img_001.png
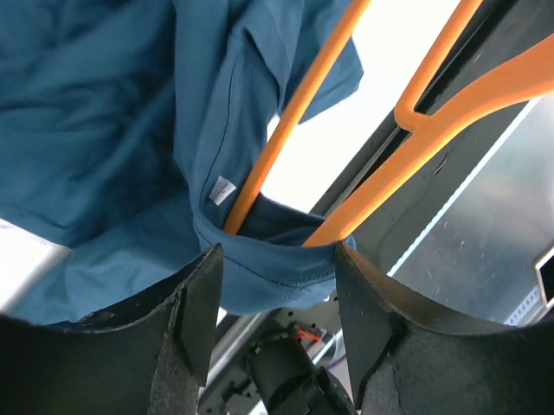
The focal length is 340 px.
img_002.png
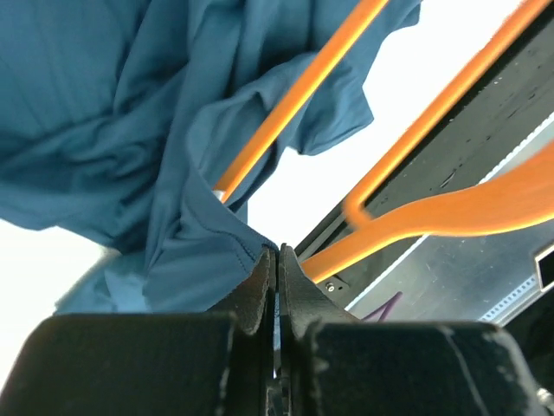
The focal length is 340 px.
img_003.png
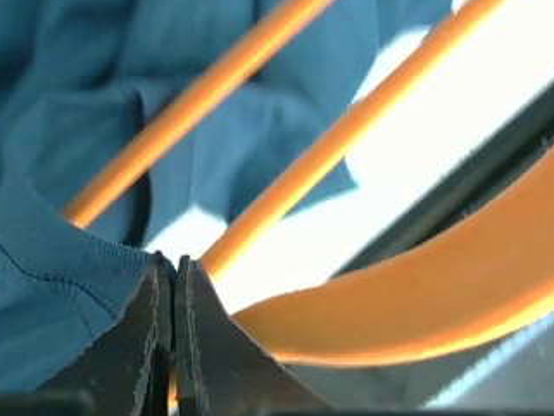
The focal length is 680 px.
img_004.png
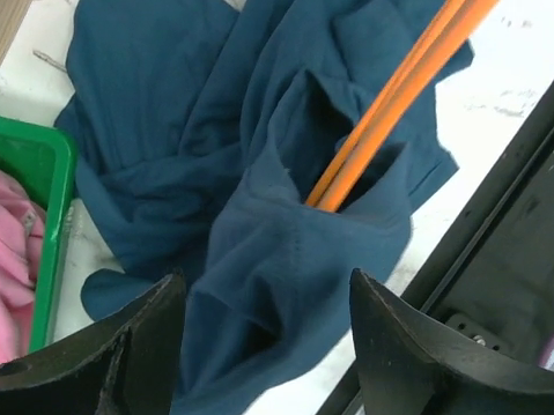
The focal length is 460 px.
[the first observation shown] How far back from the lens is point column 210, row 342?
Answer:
12.4cm
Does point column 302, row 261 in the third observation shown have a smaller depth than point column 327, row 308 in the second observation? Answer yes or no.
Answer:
no
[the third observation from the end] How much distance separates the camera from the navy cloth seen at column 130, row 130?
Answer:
23.4cm
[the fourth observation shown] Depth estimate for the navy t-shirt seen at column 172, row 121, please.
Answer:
36.3cm
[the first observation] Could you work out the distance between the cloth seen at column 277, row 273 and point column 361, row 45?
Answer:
23.1cm
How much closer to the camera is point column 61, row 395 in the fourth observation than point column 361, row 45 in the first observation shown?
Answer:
23.0cm
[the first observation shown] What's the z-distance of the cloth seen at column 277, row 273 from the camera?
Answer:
15.2cm
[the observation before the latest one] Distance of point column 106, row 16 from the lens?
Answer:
25.0cm
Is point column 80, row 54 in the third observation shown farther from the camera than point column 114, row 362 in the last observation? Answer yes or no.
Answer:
yes
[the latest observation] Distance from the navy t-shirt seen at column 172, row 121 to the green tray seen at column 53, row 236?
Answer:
12.6cm
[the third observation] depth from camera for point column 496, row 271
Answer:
12.5cm
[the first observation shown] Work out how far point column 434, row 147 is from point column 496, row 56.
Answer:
31.9cm
